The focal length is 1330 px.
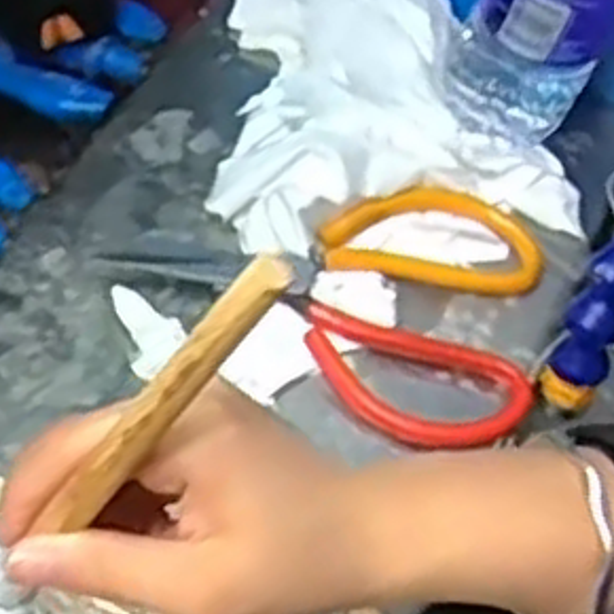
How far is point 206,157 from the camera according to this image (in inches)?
26.27

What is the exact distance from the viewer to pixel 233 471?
0.35 meters

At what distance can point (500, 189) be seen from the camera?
0.66 metres

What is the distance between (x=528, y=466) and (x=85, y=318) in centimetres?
26.1

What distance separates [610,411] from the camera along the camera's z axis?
2.192ft

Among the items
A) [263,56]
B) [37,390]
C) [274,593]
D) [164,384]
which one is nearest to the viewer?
[164,384]

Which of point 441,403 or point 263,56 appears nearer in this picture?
point 441,403

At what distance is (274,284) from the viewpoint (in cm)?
28.6

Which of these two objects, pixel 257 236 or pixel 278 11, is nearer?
pixel 257 236

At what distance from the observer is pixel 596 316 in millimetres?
565

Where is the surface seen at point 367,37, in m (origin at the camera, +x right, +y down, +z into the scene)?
(0.030, -0.137, 0.691)

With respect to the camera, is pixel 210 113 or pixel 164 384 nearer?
pixel 164 384

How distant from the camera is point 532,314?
24.76 inches

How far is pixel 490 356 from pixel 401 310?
0.04 m

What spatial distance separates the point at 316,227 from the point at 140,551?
0.28 metres

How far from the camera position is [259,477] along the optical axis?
350mm

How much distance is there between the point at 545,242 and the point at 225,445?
33.8cm

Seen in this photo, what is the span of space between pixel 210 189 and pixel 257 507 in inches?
12.43

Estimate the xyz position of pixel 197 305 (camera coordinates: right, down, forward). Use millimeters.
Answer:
(-49, 0, 594)

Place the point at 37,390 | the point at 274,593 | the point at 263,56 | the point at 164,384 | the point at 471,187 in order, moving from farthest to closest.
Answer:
the point at 263,56 → the point at 471,187 → the point at 37,390 → the point at 274,593 → the point at 164,384

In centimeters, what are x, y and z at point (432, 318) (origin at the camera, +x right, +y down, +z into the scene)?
(5.7, 0.6, 61.1)

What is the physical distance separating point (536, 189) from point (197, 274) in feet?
0.58

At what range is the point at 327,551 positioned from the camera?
14.18 inches
